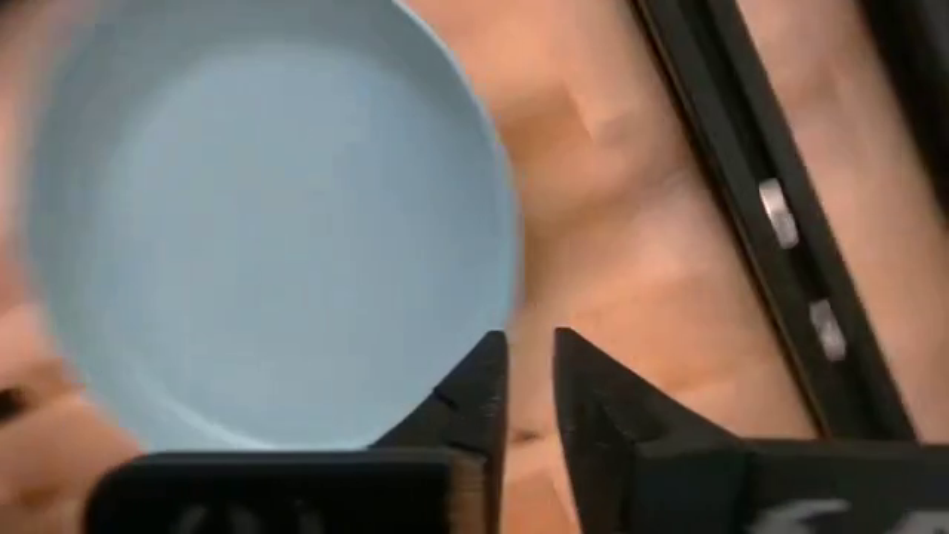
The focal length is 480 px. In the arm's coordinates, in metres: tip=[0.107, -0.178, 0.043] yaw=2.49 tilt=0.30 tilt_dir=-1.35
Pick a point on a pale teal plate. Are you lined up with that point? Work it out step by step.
Pale teal plate: at (272, 220)
Spot straight below the gripper: (558, 288)
Gap right in the image: about -0.115 m
Gap up in the image: about 0.023 m
Image right, in the arm's axes = (cos(yaw), sin(yaw)) = (cos(2.49), sin(2.49)) = (-0.795, 0.606)
Image up, in the arm's axes = (-sin(yaw), cos(yaw)) = (-0.606, -0.795)
Move = gap right * image right + gap up * image up = -0.115 * (-0.795, 0.606) + 0.023 * (-0.606, -0.795) = (0.077, -0.088) m
Goal = tip + move = (0.107, -0.178) + (0.077, -0.088) = (0.184, -0.266) m
Distance to move = sqrt(0.077^2 + (-0.088)^2) = 0.117 m
Lined up (within 0.02 m)? 0.117 >= 0.02, so no
